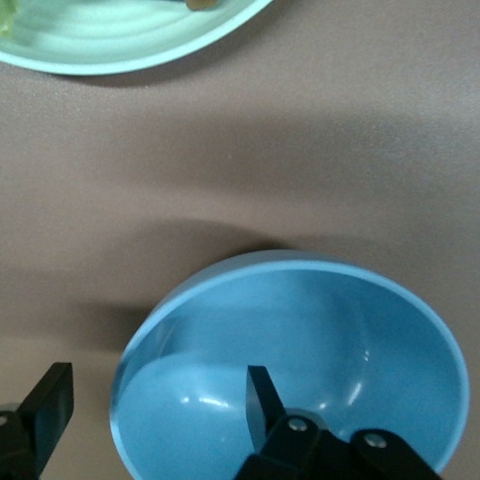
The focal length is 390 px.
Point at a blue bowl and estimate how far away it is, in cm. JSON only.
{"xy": [312, 354], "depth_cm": 19.5}
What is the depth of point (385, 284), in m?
0.131
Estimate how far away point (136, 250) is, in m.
0.188
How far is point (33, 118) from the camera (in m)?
0.169
